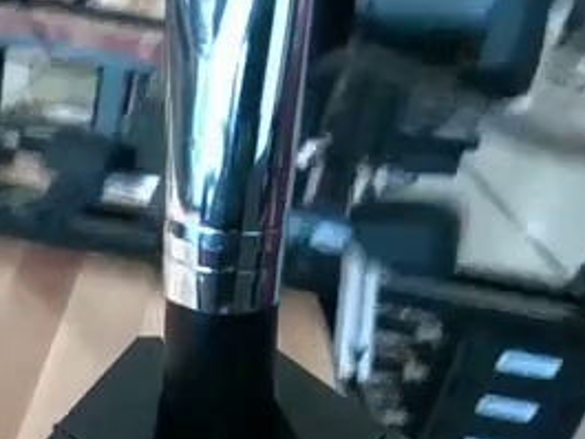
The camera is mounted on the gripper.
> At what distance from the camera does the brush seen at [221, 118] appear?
2.8 inches
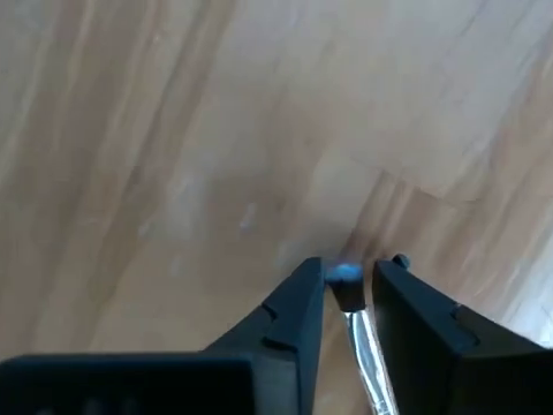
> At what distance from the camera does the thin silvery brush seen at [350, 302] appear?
4.1 inches
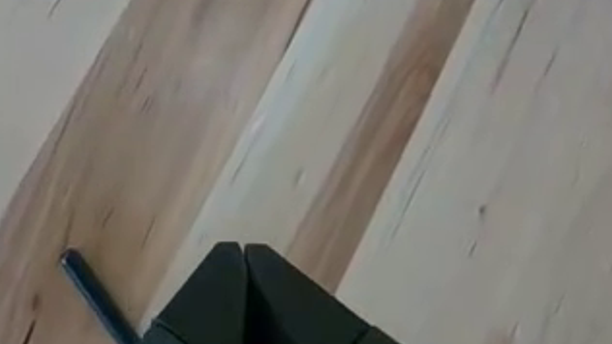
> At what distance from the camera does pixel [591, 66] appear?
8.4 inches
